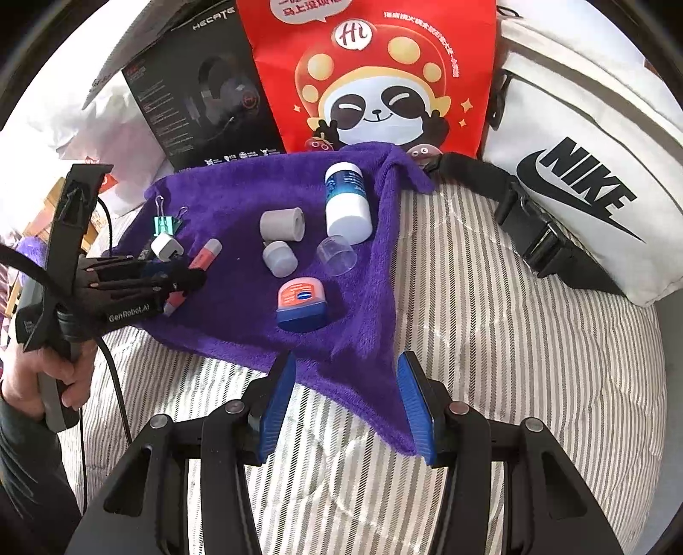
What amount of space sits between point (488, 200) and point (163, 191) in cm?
41.5

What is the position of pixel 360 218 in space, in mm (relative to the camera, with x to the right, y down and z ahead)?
(10, -54, 191)

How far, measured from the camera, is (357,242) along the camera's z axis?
0.21 metres

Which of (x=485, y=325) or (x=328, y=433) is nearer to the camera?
(x=328, y=433)

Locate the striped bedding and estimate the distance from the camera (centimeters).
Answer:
(512,363), 15.6 centimeters

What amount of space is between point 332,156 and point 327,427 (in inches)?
9.34

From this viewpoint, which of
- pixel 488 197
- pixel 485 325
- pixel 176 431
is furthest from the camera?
pixel 488 197

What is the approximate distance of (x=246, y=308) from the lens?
0.20 meters

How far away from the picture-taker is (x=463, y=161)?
0.23 meters

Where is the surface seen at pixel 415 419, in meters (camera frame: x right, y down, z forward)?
(0.024, 0.046, 0.083)

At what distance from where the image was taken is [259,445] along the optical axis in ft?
0.21

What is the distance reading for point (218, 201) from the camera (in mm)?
280

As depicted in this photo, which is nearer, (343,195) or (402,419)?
(402,419)

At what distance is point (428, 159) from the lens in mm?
248

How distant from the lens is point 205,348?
0.16 metres

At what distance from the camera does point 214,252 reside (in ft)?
0.75

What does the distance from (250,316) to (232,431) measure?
0.471ft

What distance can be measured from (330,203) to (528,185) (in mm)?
195
